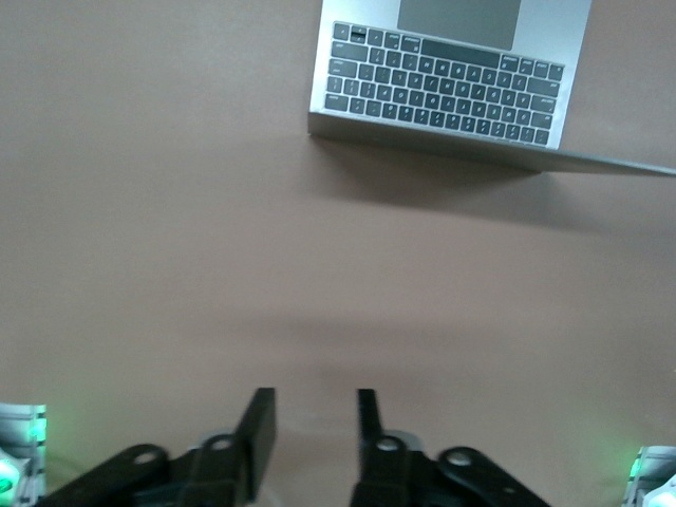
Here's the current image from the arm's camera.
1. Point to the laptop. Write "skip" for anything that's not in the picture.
x=443, y=91
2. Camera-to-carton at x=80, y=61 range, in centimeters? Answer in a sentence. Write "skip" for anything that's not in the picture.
skip
